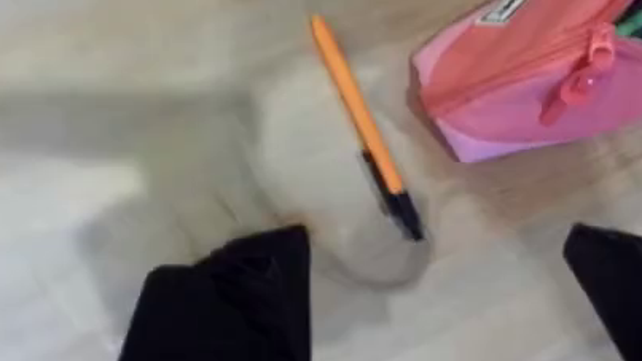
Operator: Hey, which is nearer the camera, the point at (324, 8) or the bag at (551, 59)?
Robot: the bag at (551, 59)
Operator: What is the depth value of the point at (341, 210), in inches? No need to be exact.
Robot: 14 in
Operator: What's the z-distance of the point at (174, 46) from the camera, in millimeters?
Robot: 312 mm
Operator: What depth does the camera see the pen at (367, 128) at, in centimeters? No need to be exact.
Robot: 34 cm
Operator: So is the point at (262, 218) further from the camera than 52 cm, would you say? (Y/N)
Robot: N
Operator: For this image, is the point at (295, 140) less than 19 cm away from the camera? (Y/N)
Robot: N
